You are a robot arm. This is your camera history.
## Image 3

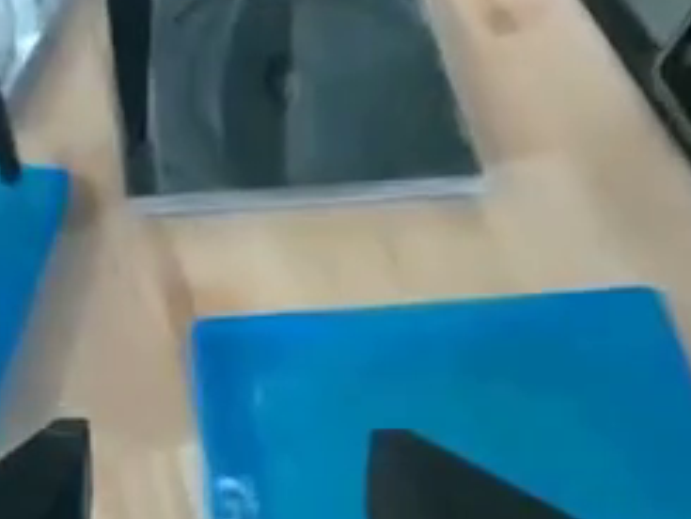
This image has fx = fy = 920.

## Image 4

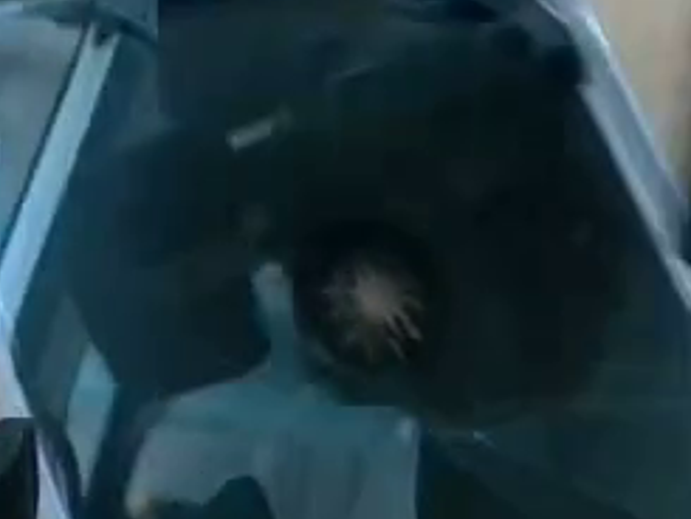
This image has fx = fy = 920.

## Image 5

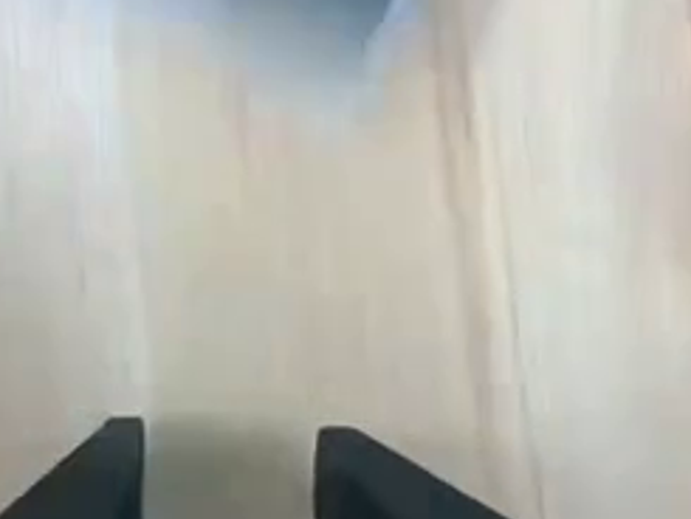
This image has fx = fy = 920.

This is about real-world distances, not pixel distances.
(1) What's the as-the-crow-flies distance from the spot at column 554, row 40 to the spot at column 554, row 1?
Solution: 0.6 centimetres.
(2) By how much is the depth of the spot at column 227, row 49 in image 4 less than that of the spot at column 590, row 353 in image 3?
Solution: 18.8 centimetres.
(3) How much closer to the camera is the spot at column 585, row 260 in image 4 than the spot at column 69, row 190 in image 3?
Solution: 17.0 centimetres.
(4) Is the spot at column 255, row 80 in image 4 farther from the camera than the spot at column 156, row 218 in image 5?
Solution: Yes.
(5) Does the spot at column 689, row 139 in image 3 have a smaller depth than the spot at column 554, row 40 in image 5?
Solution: No.
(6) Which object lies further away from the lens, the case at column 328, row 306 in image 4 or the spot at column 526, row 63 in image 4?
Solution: The spot at column 526, row 63 in image 4.
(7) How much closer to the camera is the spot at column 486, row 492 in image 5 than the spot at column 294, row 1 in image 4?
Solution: 4.7 centimetres.
